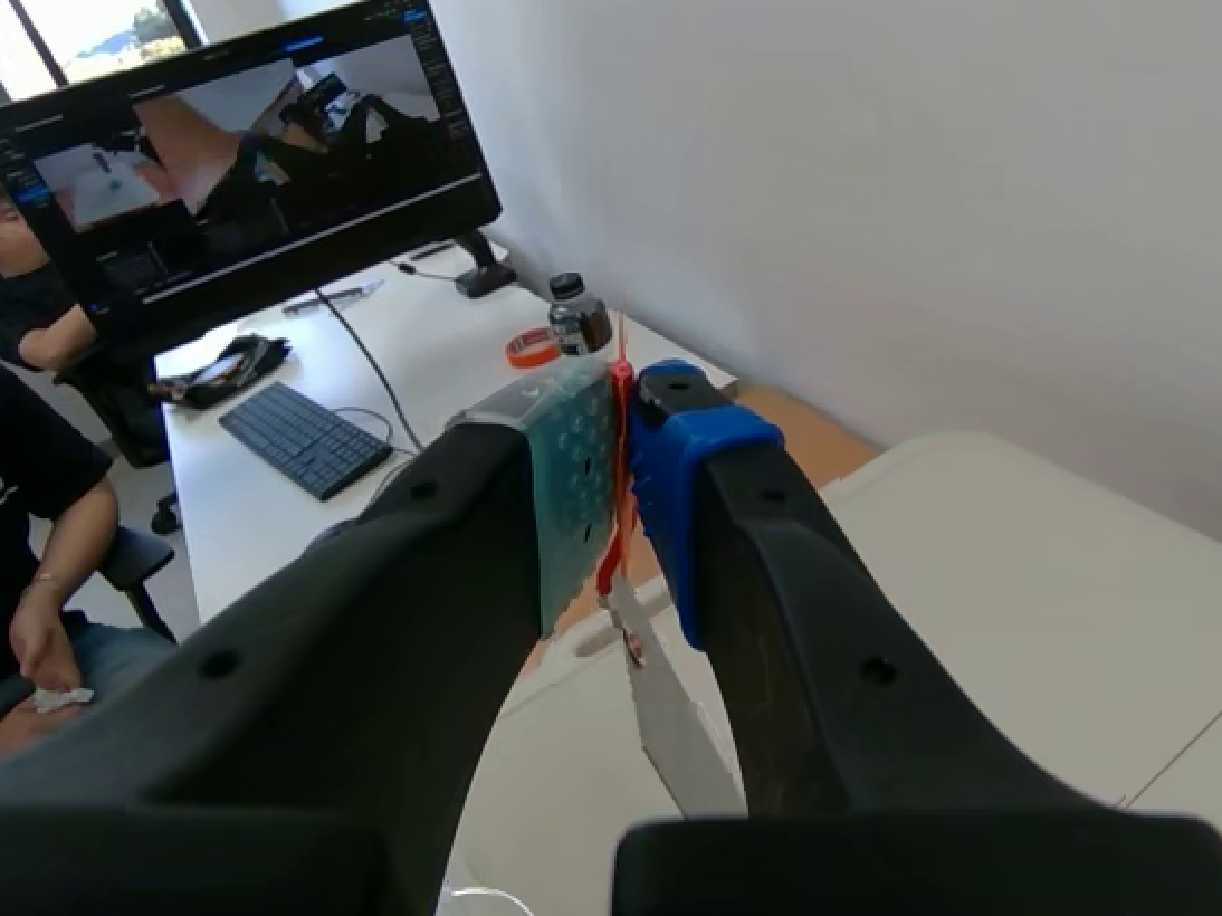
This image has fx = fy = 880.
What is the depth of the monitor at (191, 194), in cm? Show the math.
Actual size ≈ 59.6 cm
Edge pixels: (40, 238), (467, 115)
Size in the image = sqrt((467 - 40)^2 + (238 - 115)^2) = 444 px
Depth = focal length * actual size / size in the image = 880 * 59.6 / 444 = 118.1 cm
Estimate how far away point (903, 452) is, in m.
0.63
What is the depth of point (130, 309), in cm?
121.8
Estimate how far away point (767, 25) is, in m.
0.84
